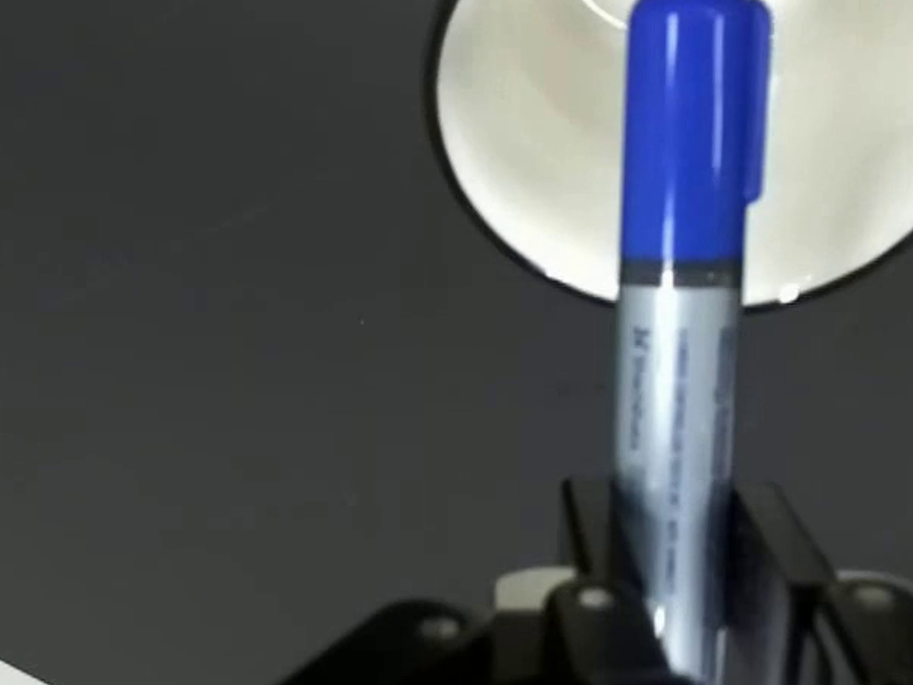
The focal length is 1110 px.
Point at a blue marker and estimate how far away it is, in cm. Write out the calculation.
Pixel: (696, 26)
Edge pixels: (619, 334), (735, 338)
Size in the image = sqrt((735 - 619)**2 + (338 - 334)**2) = 116 px
Actual size ~ 1.6 cm
Depth = focal length * actual size / size in the image = 1110 * 1.6 / 116 = 15.3 cm
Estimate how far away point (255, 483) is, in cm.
44.9
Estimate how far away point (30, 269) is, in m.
0.36
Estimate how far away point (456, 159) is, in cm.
20.5
